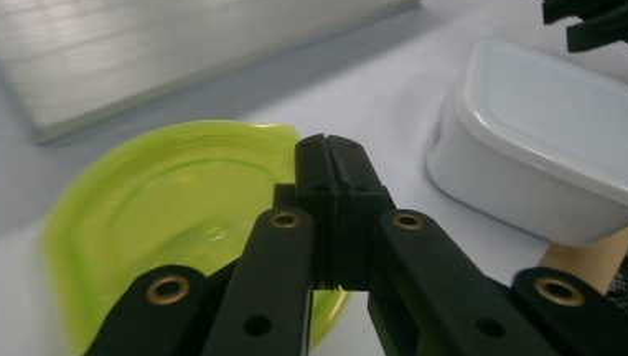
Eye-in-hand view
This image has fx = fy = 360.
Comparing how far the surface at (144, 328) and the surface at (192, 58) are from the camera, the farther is the surface at (192, 58).
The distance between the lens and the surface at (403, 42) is 35.2 centimetres.
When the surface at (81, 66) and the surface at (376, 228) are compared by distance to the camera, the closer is the surface at (376, 228).
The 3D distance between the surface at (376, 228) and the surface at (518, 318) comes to 3.2 centimetres.
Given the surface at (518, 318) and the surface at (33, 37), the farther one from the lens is the surface at (33, 37).
